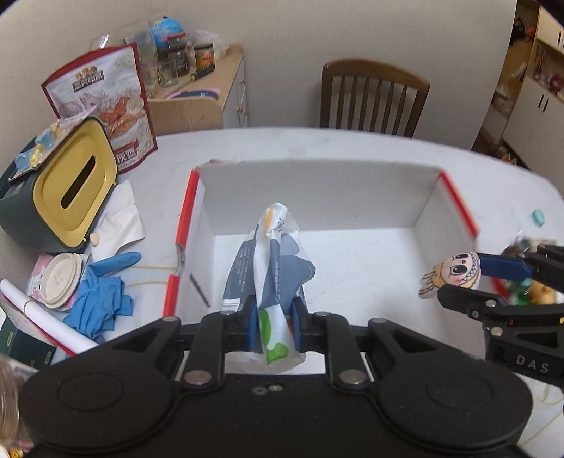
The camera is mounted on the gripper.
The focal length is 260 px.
In this picture, how far from the camera is the open white cardboard box at (317, 190)?
280 mm

Which is more close to camera, the crinkled plastic snack bag at (271, 267) or the surface at (160, 127)?
the crinkled plastic snack bag at (271, 267)

How far back from the lens is the surface at (323, 122)?
979 mm

is the surface at (235, 234) more distant from the lens than the surface at (369, 190)
yep

How much distance separates the camera from the surface at (299, 127)?
1141 mm

